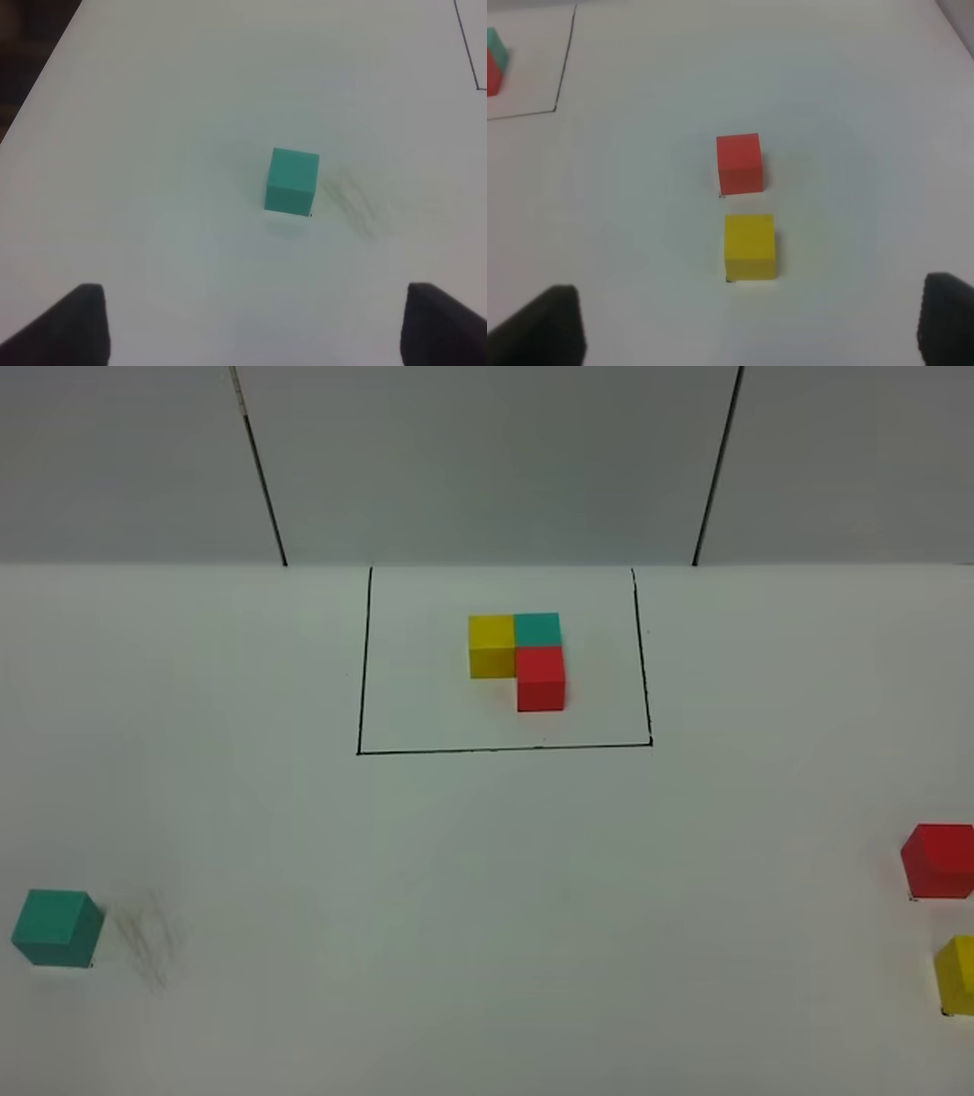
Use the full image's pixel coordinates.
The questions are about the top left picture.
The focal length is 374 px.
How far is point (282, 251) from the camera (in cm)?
33.8
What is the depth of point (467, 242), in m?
0.341
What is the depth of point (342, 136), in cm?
40.8
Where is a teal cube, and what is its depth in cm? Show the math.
Location: (291, 180)
Edges: (287, 213), (297, 151)
Size in pixels = sqrt((297 - 287)^2 + (213 - 151)^2) = 63 px
Real size ≈ 6.0 cm
Depth = focal length * real size / size in pixels = 374 * 6.0 / 63 = 35.6 cm
